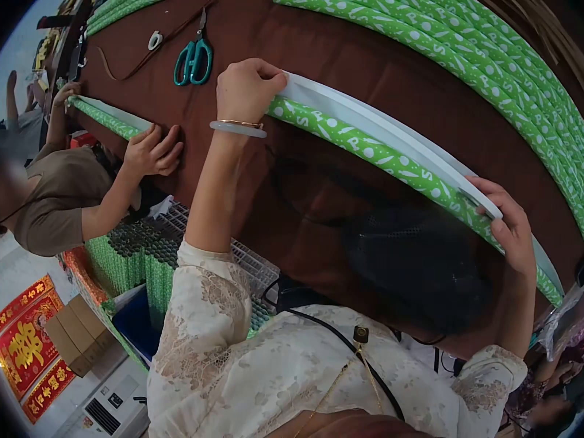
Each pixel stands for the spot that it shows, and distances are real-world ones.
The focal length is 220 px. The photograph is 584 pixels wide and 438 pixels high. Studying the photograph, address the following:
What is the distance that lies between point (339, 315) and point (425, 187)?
0.795 feet

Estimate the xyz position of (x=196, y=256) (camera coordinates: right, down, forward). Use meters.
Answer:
(-0.127, 0.049, 0.273)

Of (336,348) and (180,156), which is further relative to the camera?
(180,156)

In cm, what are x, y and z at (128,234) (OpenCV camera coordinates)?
(-82.8, 7.2, 91.2)

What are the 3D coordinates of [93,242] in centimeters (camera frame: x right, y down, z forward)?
(-116.8, 12.8, 91.8)

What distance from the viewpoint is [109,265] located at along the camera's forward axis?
35.97 inches

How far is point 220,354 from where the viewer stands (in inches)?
7.64

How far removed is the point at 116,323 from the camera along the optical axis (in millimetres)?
829

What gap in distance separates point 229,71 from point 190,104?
0.165 metres

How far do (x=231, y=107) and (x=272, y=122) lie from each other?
0.091m

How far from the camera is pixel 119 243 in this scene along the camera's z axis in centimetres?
84.8

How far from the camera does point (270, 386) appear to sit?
0.542 ft

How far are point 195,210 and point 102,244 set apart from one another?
107.6 centimetres

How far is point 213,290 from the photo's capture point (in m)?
0.259

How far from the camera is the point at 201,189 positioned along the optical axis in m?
0.256

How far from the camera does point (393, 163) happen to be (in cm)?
23.5

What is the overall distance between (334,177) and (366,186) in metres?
0.045

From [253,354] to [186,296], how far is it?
104 millimetres

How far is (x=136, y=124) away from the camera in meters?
0.360
